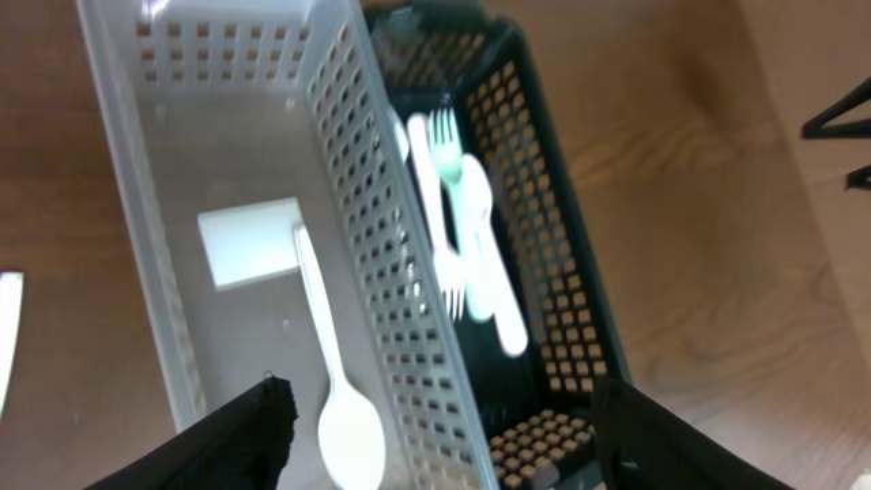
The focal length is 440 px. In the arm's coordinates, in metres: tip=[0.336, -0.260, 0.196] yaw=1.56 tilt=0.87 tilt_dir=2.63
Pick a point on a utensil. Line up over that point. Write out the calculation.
Utensil: at (449, 264)
Spot straight below the gripper: (268, 380)
Gap right in the picture ≈ 0.114 m
Gap up in the picture ≈ 0.082 m
Picture right, in the arm's axes = (cos(yaw), sin(yaw)) = (cos(1.56), sin(1.56)) = (0.011, 1.000)
Picture up, in the arm's axes = (-sin(yaw), cos(yaw)) = (-1.000, 0.011)
Move = gap right × picture right + gap up × picture up = 0.114 × (0.011, 1.000) + 0.082 × (-1.000, 0.011) = (-0.081, 0.115) m
New position = tip + move = (0.336, -0.260) + (-0.081, 0.115) = (0.255, -0.145) m
Length of the move = √((-0.081)² + 0.115²) = 0.141 m
Already lined up (within 0.02 m)? 0.141 ≥ 0.02, so no
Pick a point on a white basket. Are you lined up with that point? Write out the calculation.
White basket: at (242, 100)
Spot straight below the gripper: (268, 380)
Gap right in the picture ≈ -0.037 m
Gap up in the picture ≈ 0.177 m
Picture right, in the arm's axes = (cos(yaw), sin(yaw)) = (cos(1.56), sin(1.56)) = (0.011, 1.000)
Picture up, in the arm's axes = (-sin(yaw), cos(yaw)) = (-1.000, 0.011)
Move = gap right × picture right + gap up × picture up = -0.037 × (0.011, 1.000) + 0.177 × (-1.000, 0.011) = (-0.177, -0.035) m
New position = tip + move = (0.336, -0.260) + (-0.177, -0.035) = (0.159, -0.295) m
Length of the move = √((-0.177)² + (-0.035)²) = 0.180 m
Lined up (within 0.02 m)? 0.180 ≥ 0.02, so no
